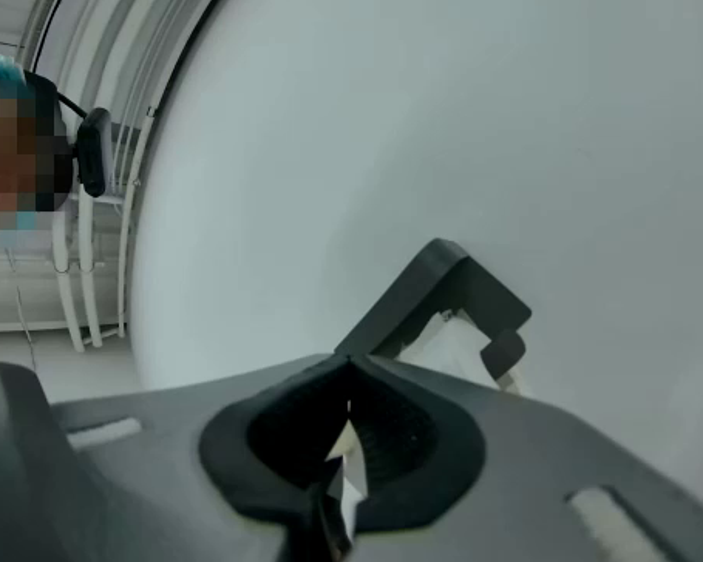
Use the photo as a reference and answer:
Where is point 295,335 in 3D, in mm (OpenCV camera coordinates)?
(-91, 92, 383)

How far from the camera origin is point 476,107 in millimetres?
194

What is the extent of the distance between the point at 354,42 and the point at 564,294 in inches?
17.93

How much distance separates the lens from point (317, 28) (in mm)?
295

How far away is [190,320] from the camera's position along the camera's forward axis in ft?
2.14

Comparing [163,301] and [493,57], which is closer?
[493,57]

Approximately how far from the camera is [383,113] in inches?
10.01

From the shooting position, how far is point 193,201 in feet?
1.98

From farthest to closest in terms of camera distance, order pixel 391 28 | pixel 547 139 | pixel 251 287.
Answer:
pixel 251 287 > pixel 391 28 > pixel 547 139

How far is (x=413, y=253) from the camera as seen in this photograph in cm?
25.9

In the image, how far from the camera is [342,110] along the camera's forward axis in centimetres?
28.8

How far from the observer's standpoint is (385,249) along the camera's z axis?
0.28 metres

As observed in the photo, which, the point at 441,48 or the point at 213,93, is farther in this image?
the point at 213,93

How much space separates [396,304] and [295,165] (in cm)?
30.4

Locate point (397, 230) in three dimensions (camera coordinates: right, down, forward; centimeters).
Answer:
(5.5, -5.8, 26.7)

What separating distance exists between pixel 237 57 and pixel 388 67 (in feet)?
1.92

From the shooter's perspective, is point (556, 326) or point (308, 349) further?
point (308, 349)

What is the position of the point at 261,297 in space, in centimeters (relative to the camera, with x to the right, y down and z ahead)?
(-16.7, 3.3, 42.5)

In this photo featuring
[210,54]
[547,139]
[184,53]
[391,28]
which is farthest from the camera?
[184,53]

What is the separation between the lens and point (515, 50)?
153 millimetres

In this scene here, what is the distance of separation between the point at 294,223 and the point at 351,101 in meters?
0.21

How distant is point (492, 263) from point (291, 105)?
0.42m

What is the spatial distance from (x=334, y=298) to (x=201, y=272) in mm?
463
